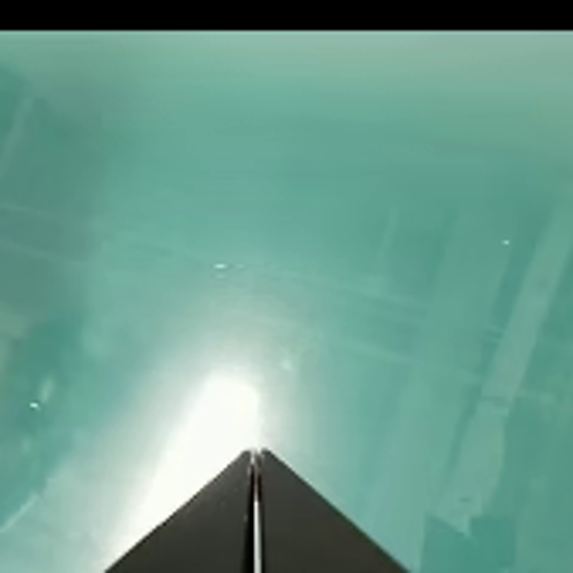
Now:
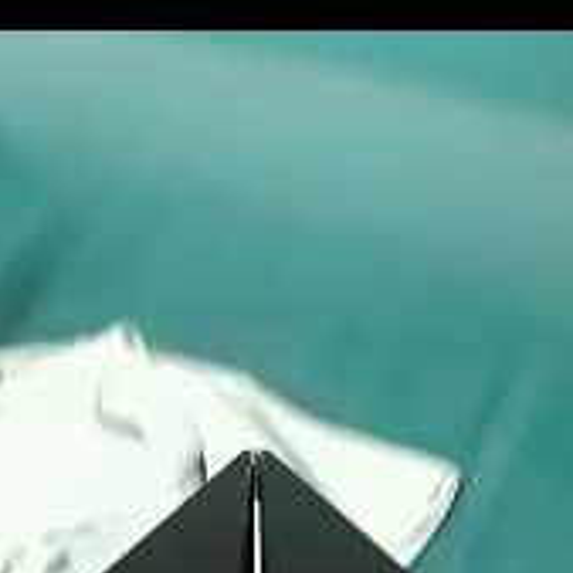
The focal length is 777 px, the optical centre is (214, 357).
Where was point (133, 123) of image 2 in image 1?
out of view
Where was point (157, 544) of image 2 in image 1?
on the gripper
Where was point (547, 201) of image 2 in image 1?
out of view
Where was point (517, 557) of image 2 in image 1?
[552, 383]
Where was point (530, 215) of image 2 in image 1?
out of view
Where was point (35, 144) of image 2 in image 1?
out of view
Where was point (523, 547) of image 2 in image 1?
[560, 370]
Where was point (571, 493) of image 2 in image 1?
out of view
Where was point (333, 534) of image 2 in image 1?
on the gripper
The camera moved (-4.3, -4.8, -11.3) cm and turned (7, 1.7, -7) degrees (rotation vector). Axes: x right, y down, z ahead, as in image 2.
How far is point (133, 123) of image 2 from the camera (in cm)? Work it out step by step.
In image 1: out of view, so can't triangulate
Depth: about 69.0 cm
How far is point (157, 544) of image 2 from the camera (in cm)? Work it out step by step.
In image 1: it moves with the camera, so can't triangulate
Depth: about 12.2 cm
